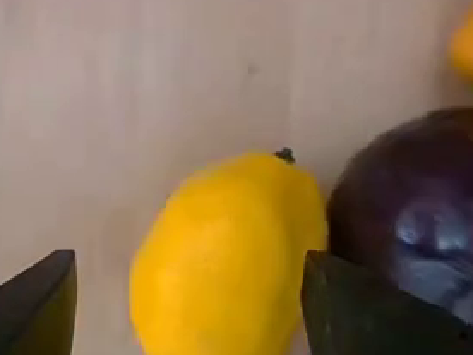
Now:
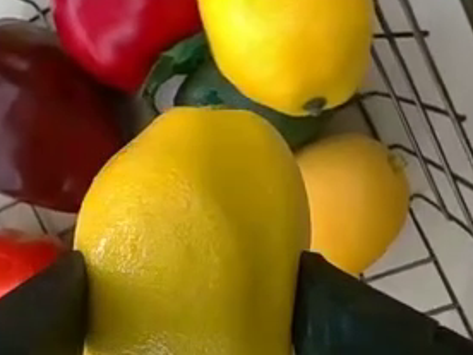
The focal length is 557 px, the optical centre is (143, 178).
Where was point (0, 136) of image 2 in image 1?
out of view
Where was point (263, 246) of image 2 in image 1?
moved
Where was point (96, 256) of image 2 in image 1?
moved
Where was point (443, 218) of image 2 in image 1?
out of view
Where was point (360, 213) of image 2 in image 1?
out of view
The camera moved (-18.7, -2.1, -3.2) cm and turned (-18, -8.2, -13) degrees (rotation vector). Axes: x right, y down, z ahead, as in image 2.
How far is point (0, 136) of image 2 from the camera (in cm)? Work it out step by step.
Same point in image 1: out of view, so can't triangulate
Estimated depth ≈ 21.3 cm
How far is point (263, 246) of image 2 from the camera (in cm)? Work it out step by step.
Same point in image 1: it moved, so can't triangulate
Estimated depth ≈ 9.7 cm
